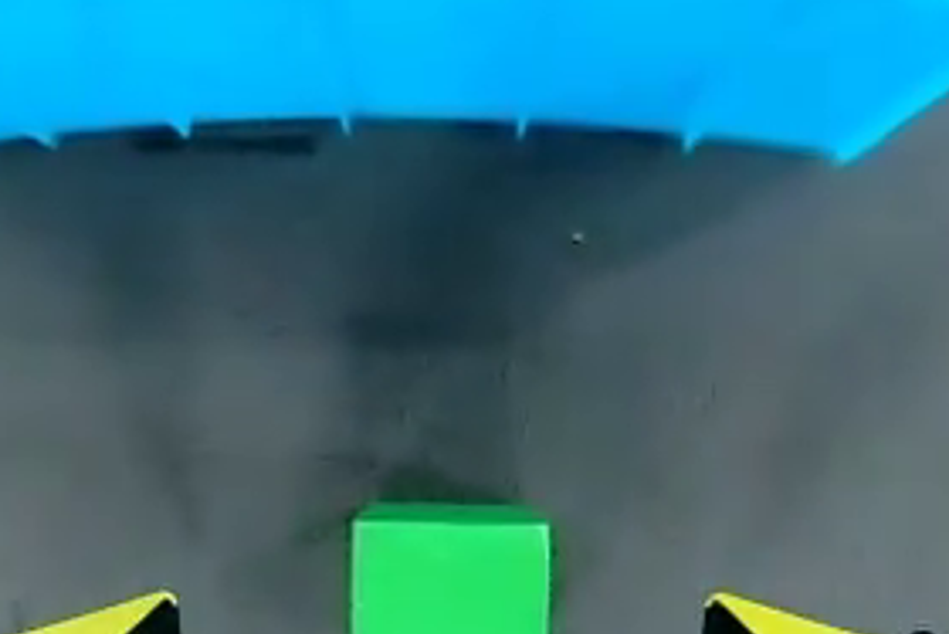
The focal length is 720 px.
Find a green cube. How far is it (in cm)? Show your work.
Location: (449, 578)
Edge pixels: (354, 606), (547, 606)
Apparent span = 547 − 354 = 193 px
Real span ≈ 2.8 cm
Distance from the camera = focal length × real span / apparent span = 720 × 2.8 / 193 = 10.4 cm
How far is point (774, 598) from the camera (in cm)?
12.9
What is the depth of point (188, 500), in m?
0.129
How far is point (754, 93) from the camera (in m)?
0.114
